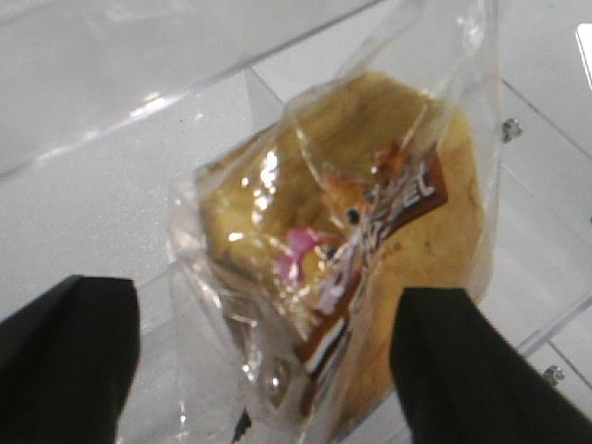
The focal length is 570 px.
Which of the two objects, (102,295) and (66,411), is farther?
(102,295)

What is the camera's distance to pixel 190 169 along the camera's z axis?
1.073 feet

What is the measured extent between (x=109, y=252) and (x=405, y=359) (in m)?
0.224

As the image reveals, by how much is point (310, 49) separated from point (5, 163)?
20.4cm

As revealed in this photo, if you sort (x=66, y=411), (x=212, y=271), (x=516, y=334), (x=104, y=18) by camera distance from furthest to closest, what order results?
(x=104, y=18)
(x=516, y=334)
(x=212, y=271)
(x=66, y=411)

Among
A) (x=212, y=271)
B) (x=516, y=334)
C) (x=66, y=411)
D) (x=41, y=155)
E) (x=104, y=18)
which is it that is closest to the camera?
(x=66, y=411)

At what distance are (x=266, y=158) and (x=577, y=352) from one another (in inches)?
9.44

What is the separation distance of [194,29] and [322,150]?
0.288 metres

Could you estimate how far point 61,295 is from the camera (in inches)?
3.84

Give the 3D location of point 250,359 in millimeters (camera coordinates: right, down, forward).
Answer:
(-11, 32, 138)

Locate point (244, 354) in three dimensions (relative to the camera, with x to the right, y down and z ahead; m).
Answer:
(-0.012, 0.031, 0.139)

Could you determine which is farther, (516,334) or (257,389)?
(516,334)

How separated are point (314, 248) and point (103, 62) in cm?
29.4

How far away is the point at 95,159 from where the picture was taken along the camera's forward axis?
0.324 m

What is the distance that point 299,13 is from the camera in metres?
0.400

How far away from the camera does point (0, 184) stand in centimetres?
31.1

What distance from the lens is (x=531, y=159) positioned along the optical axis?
35.9 centimetres

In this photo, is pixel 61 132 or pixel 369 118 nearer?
pixel 369 118

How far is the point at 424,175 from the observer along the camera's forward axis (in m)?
0.135

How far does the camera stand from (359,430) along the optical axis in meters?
0.272

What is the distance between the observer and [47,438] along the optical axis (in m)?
0.072

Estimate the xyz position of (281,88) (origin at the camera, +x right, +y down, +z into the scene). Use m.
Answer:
(-0.009, -0.086, 0.367)

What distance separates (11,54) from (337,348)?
12.95 inches
